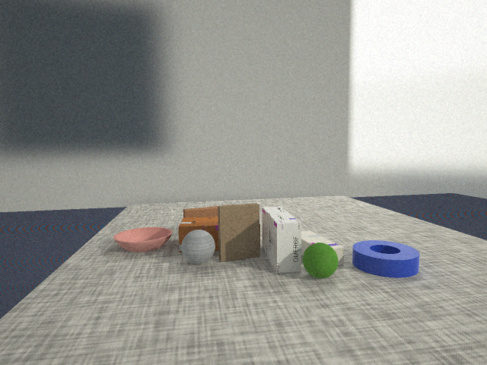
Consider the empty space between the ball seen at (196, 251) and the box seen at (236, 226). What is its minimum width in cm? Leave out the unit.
0.5

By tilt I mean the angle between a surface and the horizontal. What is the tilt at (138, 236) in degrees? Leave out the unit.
47

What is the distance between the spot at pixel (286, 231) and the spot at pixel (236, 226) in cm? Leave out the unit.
6.9

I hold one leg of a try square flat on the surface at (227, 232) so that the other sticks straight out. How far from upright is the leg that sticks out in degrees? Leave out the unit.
90

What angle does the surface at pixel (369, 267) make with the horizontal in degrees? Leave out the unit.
90

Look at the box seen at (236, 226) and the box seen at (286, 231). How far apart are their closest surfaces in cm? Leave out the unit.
1.0

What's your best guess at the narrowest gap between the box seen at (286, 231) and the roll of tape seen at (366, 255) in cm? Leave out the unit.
6.5

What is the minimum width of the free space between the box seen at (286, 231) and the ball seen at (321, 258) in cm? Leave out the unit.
0.4

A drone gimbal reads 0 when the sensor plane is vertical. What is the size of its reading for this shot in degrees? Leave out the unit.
6

